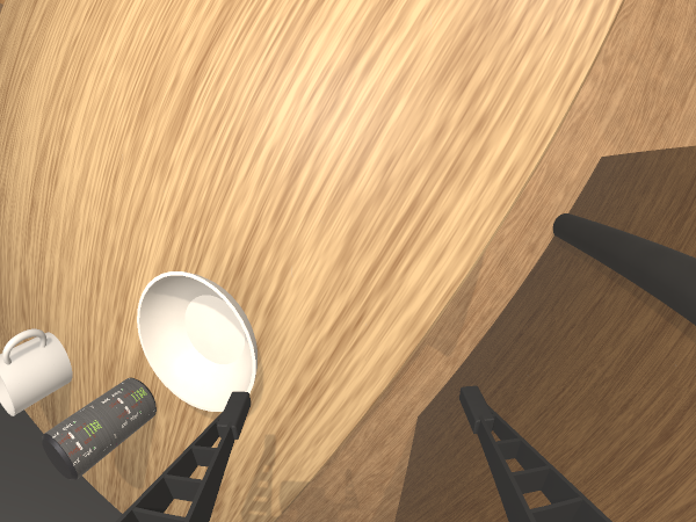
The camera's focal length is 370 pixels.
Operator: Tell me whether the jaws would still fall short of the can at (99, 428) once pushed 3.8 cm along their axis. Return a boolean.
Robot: True
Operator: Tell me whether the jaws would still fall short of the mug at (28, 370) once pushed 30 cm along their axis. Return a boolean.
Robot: False
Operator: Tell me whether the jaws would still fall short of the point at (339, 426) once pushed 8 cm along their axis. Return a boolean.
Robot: True
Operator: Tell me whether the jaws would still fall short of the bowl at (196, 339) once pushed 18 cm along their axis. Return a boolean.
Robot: False
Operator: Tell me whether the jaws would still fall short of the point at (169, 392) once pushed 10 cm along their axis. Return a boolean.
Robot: True
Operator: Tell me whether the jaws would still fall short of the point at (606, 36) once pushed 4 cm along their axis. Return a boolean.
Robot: True
